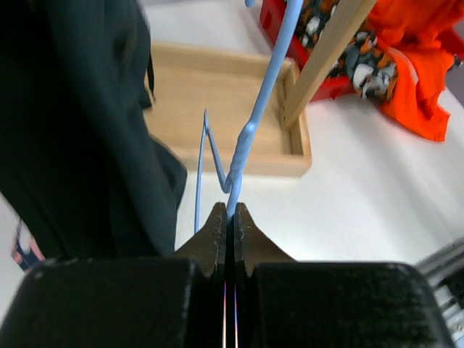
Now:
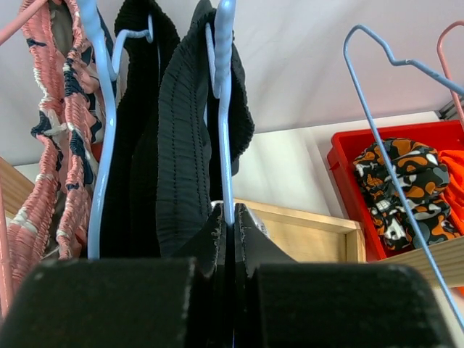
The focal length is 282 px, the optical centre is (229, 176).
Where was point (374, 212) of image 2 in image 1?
[305, 40]
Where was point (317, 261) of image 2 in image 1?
[257, 102]
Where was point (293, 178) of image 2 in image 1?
[226, 36]
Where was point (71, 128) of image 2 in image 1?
out of view
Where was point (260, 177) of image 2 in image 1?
[191, 36]
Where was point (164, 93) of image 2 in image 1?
out of view
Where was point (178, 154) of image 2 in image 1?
out of view
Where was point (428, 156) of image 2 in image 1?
out of view
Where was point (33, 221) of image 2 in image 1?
out of view
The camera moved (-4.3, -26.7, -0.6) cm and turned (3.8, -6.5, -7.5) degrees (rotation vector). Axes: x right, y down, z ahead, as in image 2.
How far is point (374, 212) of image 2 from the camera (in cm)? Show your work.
In image 1: (305, 40)
Lens distortion: small
Corrected for the turn = (305, 40) rotated by (-3.8, 6.5, 7.5) degrees = (354, 70)
Parallax in y = 70 − 212 = -142 px
Pixels from centre = 70 − 176 = -106 px
Depth = (focal length × move down − pixels from centre × move ahead) / parallax = (282 × (-26.7) − (-106) × (-0.6)) / (-142) = (-7529.4 − 63.6) / (-142) = -7593 / (-142) = 53.5 cm
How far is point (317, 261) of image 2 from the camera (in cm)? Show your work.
In image 1: (257, 102)
Lens distortion: small
Corrected for the turn = (257, 102) rotated by (-3.8, 6.5, 7.5) degrees = (297, 127)
Parallax in y = 127 − 261 = -134 px
Pixels from centre = 127 − 176 = -49 px
Depth = (focal length × move down − pixels from centre × move ahead) / parallax = (282 × (-26.7) − (-49) × (-0.6)) / (-134) = (-7529.4 − 29.4) / (-134) = -7558.8 / (-134) = 56.4 cm
